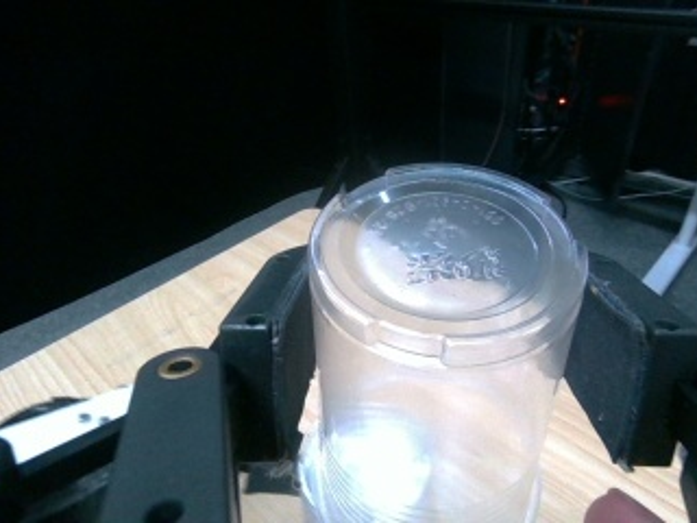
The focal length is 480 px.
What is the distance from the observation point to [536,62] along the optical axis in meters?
1.71

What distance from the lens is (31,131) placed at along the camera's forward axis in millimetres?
791

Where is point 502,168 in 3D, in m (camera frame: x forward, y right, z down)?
(1.572, 0.524, -0.315)

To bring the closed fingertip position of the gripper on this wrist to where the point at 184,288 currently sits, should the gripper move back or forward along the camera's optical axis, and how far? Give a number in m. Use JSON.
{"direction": "forward", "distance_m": 0.461}

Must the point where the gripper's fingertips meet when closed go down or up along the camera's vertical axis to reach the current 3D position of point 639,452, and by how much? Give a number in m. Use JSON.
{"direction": "down", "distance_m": 0.025}

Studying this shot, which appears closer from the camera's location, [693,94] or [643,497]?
[643,497]

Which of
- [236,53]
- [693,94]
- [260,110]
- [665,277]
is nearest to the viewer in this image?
[236,53]

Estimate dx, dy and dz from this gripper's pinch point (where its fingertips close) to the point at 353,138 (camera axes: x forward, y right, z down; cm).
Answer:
(136.4, 0.2, -38.9)

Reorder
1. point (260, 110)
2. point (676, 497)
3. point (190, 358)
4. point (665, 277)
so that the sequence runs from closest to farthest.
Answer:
1. point (190, 358)
2. point (676, 497)
3. point (260, 110)
4. point (665, 277)

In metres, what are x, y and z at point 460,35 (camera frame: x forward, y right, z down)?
(1.360, 0.331, -0.661)

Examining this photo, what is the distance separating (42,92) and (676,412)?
92.7cm

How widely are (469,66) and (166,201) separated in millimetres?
957

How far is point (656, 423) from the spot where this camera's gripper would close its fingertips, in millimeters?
54

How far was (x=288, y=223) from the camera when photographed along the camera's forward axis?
674 millimetres

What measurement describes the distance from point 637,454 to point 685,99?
209.1 cm

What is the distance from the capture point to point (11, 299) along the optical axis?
0.87m

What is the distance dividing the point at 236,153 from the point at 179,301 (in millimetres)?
611

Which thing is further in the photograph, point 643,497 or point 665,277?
point 665,277

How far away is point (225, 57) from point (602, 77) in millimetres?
1330

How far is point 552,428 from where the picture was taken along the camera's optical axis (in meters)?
0.37

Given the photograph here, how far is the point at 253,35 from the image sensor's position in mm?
1005

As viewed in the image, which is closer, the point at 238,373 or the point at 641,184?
the point at 238,373

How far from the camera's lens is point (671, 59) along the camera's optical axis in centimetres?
161.7

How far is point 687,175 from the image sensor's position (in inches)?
70.28

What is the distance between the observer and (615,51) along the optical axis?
147.9 centimetres

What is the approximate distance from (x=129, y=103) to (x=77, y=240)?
10.58 inches

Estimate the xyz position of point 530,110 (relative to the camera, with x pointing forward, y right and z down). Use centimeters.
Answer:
(173.9, 69.1, -57.5)
